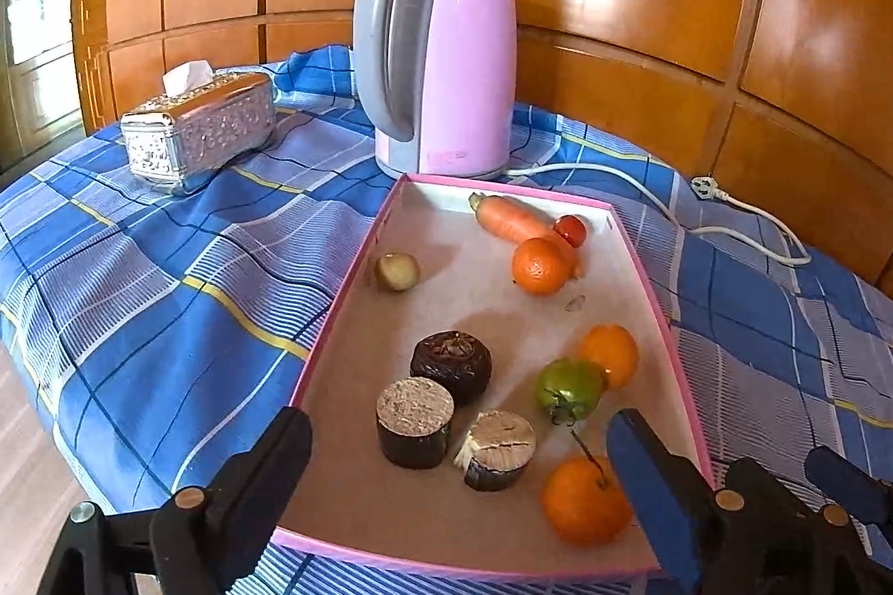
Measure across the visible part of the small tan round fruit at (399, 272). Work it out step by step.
Actual span ≈ 2.9 cm
Endpoints: (374, 272), (419, 272)
Apparent span = 419 − 374 = 45 px
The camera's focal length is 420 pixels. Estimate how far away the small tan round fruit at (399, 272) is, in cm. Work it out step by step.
Distance from the camera = focal length × actual span ÷ apparent span = 420 × 2.9 ÷ 45 = 27.1 cm
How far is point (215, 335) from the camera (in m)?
0.218
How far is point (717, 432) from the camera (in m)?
0.211
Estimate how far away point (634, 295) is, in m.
0.272
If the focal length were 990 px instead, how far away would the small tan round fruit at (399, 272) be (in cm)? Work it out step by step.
Distance from the camera = focal length × actual span ÷ apparent span = 990 × 2.9 ÷ 45 = 63.8 cm
